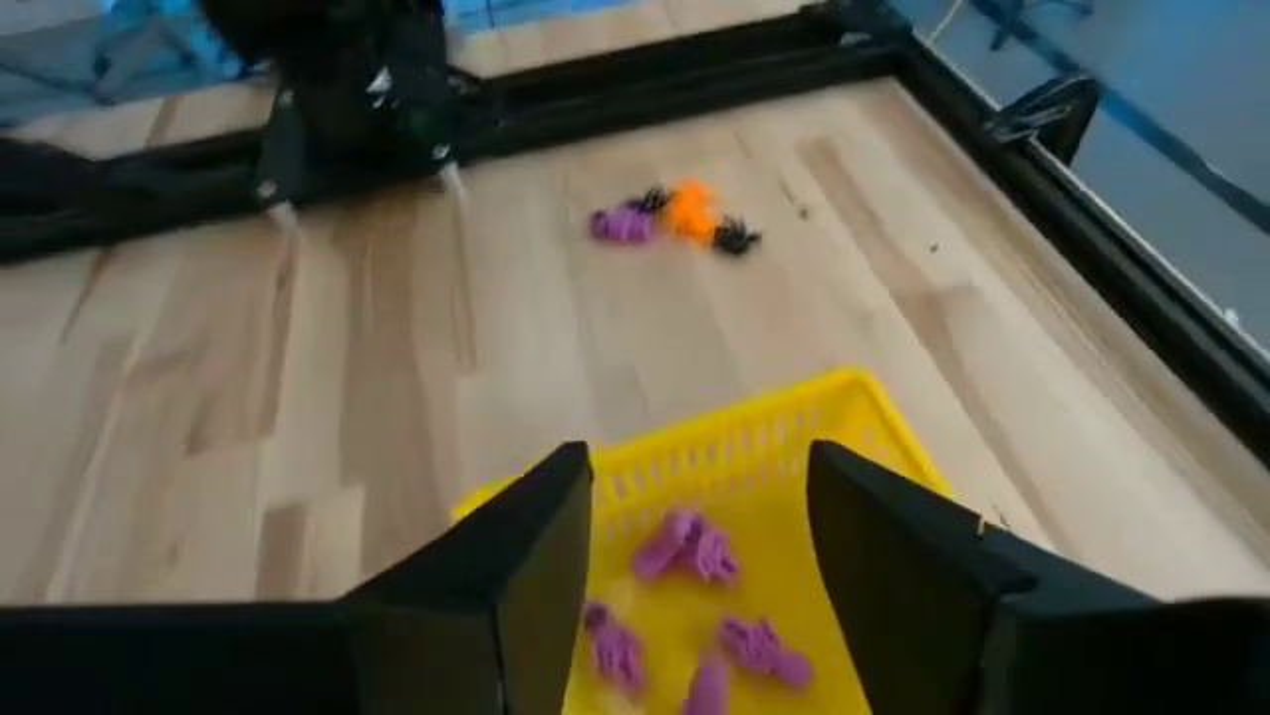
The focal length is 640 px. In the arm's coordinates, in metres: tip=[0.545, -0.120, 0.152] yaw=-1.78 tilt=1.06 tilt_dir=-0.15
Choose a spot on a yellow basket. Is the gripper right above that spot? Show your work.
Yellow basket: at (721, 465)
Going straight down, the gripper lands at: (715, 678)
Offset right in the picture: about 0.007 m
Offset up in the picture: about 0.070 m
Picture right, in the arm's axes = (cos(yaw), sin(yaw)) = (cos(-1.78), sin(-1.78)) = (-0.208, -0.978)
Picture up, in the arm's axes = (-sin(yaw), cos(yaw)) = (0.978, -0.208)
Move = offset right * picture right + offset up * picture up = 0.007 * (-0.208, -0.978) + 0.070 * (0.978, -0.208) = (0.067, -0.021) m
New position = tip + move = (0.545, -0.120) + (0.067, -0.021) = (0.612, -0.141) m
Distance to move = sqrt(0.067^2 + (-0.021)^2) = 0.070 m
Lined up (within 0.02 m)? 0.070 >= 0.02, so no
